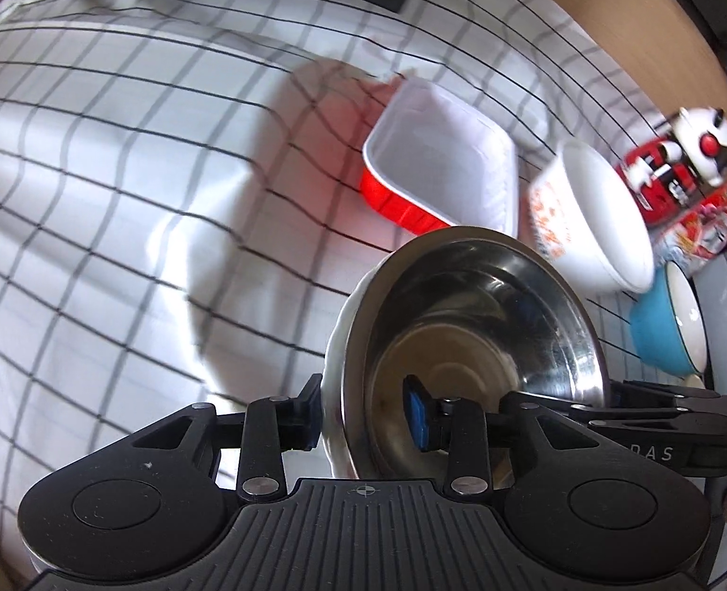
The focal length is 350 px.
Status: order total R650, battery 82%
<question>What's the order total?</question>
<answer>The order total is R650.</answer>
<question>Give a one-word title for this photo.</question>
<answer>Bowls</answer>
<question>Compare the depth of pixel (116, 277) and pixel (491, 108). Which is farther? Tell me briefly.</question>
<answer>Comparing how far pixel (116, 277) and pixel (491, 108) are from the camera, the farther is pixel (491, 108).</answer>
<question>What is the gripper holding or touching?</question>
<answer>The gripper has its jaws on either side of the metal bowl's rim.</answer>
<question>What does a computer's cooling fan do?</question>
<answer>It moves air through the computer to carry heat away from its parts.</answer>
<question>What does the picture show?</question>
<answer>A black gripper is at a shiny metal bowl on a white cloth with a dark grid pattern, with a red and white tray, a white bowl, a blue cup and some colourful items nearby.</answer>
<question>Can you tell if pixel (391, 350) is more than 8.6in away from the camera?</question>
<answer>no</answer>
